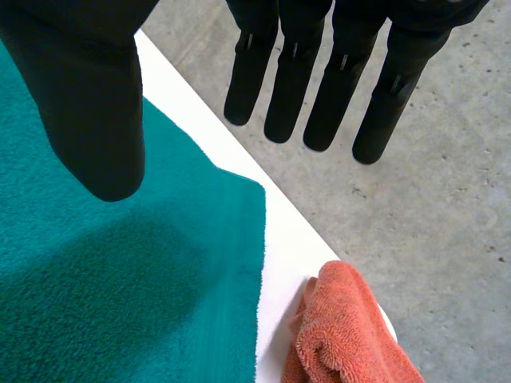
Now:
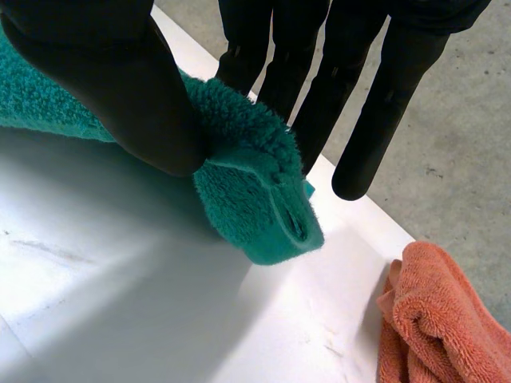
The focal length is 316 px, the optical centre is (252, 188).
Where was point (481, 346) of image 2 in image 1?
[373, 379]
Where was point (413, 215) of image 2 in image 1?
[336, 231]
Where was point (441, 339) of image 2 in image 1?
[338, 372]
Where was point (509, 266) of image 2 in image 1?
[412, 284]
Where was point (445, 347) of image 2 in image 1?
[341, 379]
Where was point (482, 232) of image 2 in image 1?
[394, 252]
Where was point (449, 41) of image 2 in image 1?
hidden
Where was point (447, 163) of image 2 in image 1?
[371, 185]
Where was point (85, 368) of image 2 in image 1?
out of view
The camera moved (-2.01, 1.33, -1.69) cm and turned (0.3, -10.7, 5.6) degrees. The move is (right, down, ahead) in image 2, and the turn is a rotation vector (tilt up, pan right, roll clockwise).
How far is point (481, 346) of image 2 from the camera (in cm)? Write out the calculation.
Same point in image 1: (373, 379)
Lens distortion: small
Without the rotation = (373, 379) rotated by (-0.3, 10.7, -5.6) degrees = (468, 384)
Parallax in y = 384 - 346 = 38 px
Pixels from centre = 384 - 188 = 196 px
Depth = (focal length * move down - pixels from centre * move ahead) / parallax = (316 * 1.33 - 196 * (-1.69)) / 38 = (420.28 - (-331.24)) / 38 = 751.52 / 38 = 19.8 cm
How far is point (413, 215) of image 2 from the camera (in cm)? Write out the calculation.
Same point in image 1: (336, 231)
Lens distortion: small
Without the rotation = (336, 231) rotated by (-0.3, 10.7, -5.6) degrees = (408, 224)
Parallax in y = 224 - 215 = 9 px, too small to triangulate
Depth by eye ~ 55.7 cm
